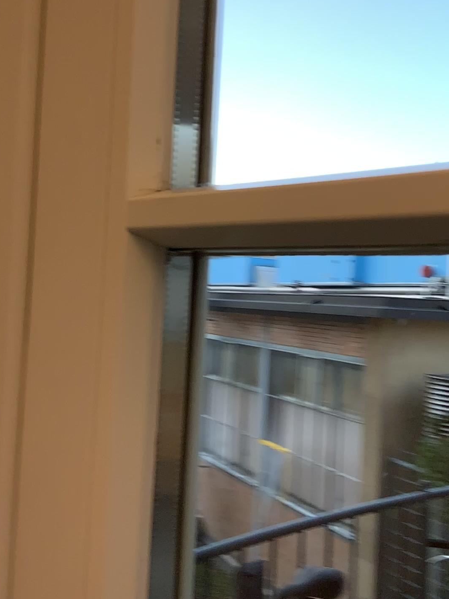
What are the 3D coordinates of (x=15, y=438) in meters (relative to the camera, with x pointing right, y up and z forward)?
(-0.13, -0.08, 0.41)

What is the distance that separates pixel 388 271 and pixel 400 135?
24 cm

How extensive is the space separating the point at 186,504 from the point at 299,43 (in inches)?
27.4

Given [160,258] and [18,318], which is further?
[18,318]

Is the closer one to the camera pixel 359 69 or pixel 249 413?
pixel 249 413

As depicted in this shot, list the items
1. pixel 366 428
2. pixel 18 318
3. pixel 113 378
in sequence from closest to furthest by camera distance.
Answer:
pixel 113 378, pixel 18 318, pixel 366 428

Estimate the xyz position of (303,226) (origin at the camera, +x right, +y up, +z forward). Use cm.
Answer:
(3, 3, 29)

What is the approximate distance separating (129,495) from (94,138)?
0.64 feet

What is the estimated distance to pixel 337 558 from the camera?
42.1 inches

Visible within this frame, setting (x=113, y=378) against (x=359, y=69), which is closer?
(x=113, y=378)

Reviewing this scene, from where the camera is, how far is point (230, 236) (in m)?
0.31

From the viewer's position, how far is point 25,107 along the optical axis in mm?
407

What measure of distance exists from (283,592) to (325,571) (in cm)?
11

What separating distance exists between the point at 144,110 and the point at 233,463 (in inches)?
21.6

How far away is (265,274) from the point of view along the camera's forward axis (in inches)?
33.7

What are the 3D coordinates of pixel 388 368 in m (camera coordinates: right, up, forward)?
(0.29, -0.12, 1.17)

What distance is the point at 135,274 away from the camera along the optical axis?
36cm

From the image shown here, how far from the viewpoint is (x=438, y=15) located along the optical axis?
4.18ft

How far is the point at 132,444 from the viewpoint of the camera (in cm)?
36

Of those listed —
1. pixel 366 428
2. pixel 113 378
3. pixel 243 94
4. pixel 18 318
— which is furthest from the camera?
pixel 366 428

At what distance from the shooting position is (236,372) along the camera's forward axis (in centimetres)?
81

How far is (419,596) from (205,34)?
120cm

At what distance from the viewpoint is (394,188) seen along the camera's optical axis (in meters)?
0.26
